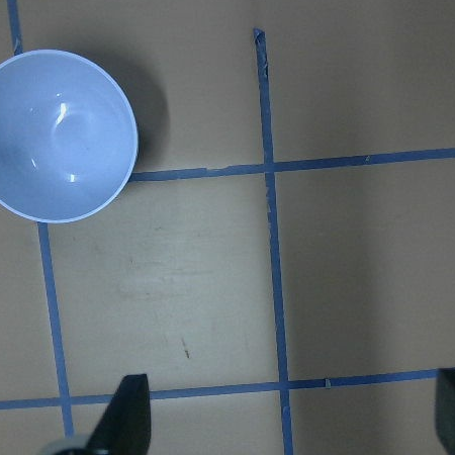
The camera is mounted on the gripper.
[INFO] fingertips to the blue bowl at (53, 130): 21.3 centimetres left, then 10.7 centimetres up, then 32.1 centimetres forward
